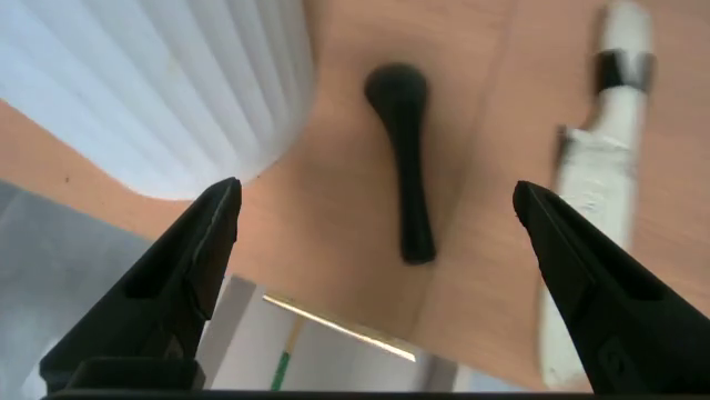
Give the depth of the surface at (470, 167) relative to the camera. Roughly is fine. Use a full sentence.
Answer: The distance between the camera and the surface at (470, 167) comes out to 25 cm.
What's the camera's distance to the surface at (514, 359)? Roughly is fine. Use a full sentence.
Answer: Along the camera's viewing axis, the surface at (514, 359) is 21 cm out.
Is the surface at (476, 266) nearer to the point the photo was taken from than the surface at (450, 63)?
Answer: Yes
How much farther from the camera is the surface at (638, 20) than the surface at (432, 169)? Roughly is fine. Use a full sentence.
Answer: The surface at (638, 20) sits deeper in the scene than the surface at (432, 169), by 5 cm.
